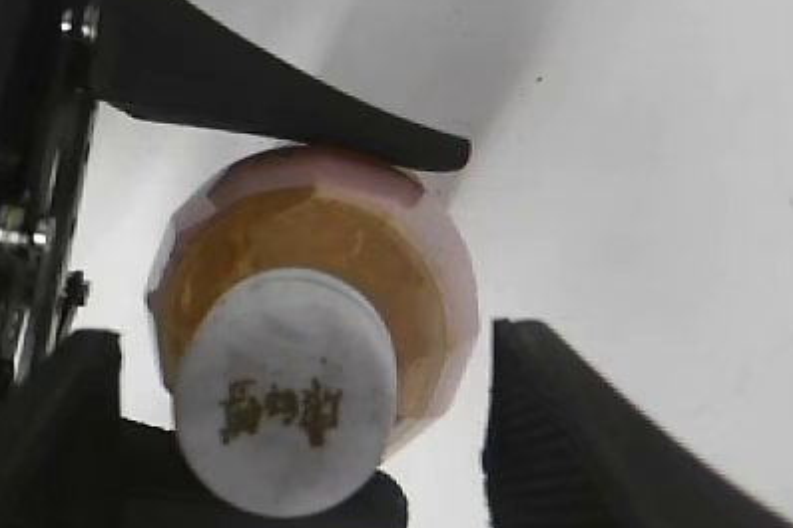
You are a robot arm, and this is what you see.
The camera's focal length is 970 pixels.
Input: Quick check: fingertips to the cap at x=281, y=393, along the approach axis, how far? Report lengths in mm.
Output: 6 millimetres
